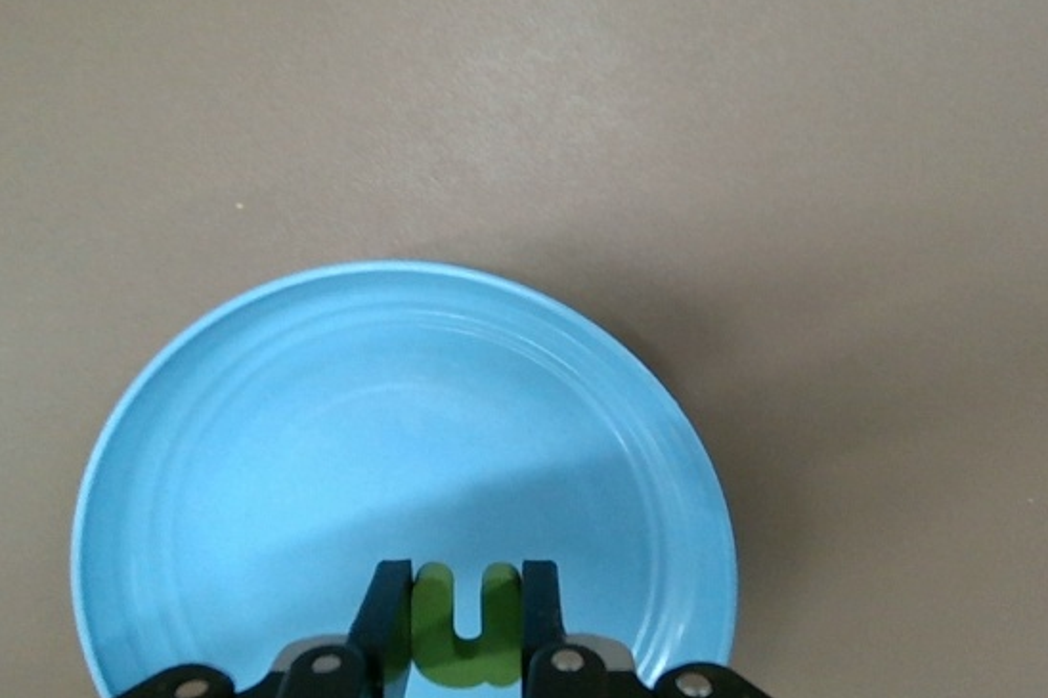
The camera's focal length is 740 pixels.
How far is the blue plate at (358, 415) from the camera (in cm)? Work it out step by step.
Physical size ≈ 18.2 cm
Edge pixels: (83, 484), (710, 465)
Apparent size = √((710 - 83)² + (484 - 465)²) = 627 px
Depth = focal length × physical size / apparent size = 740 × 18.2 / 627 = 21.5 cm
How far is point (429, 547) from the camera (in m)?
0.24
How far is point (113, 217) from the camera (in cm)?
23.2
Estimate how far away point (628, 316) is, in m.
0.23
